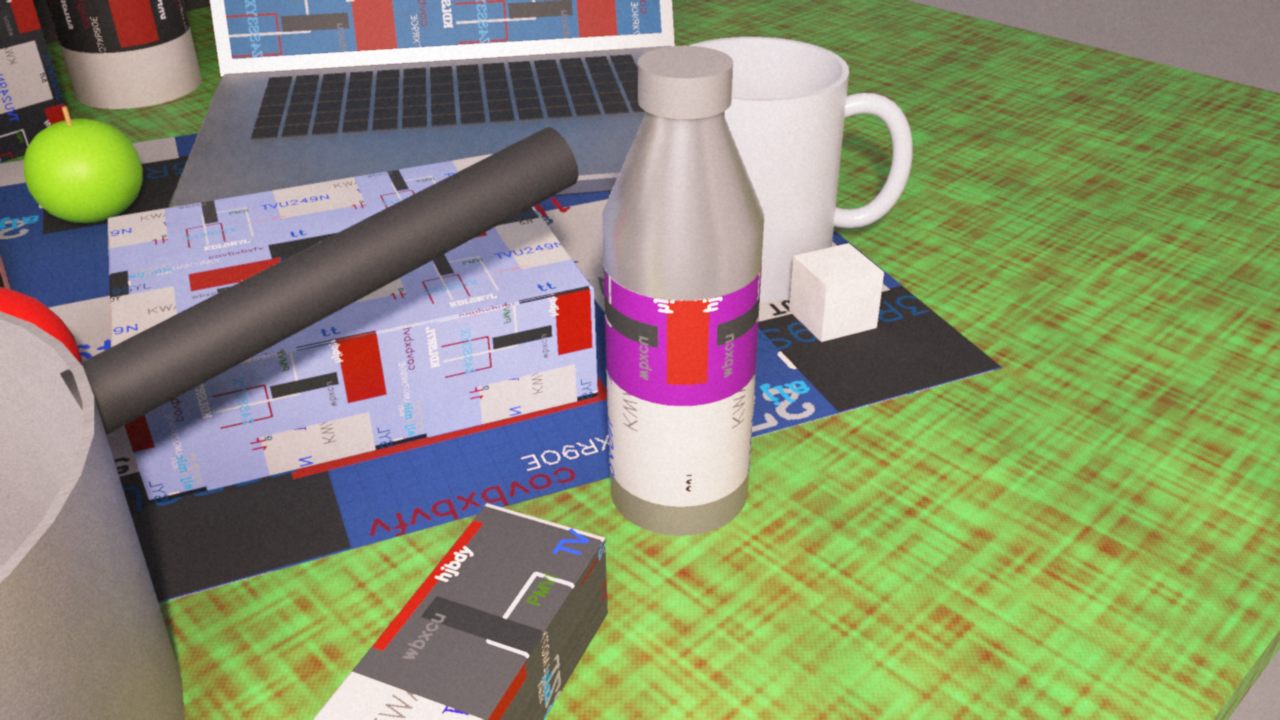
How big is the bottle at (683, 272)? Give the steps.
Actual size ≈ 18.0 cm
Opposite edges: (683, 46), (683, 535)
Apparent size = 535 − 46 = 489 px
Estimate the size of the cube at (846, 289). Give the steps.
Actual size ≈ 4.5 cm
Opposite edges: (790, 302), (881, 282)
Apparent size = √((881 − 790)² + (302 − 282)²) = 93 px
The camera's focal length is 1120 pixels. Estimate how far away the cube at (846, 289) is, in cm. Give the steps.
Distance from the camera = focal length × actual size / apparent size = 1120 × 4.5 / 93 = 54.2 cm
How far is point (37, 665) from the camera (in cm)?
26.8
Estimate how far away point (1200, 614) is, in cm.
39.3
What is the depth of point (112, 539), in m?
0.30
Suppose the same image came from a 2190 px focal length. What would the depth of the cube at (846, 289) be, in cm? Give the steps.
Distance from the camera = focal length × actual size / apparent size = 2190 × 4.5 / 93 = 106.0 cm
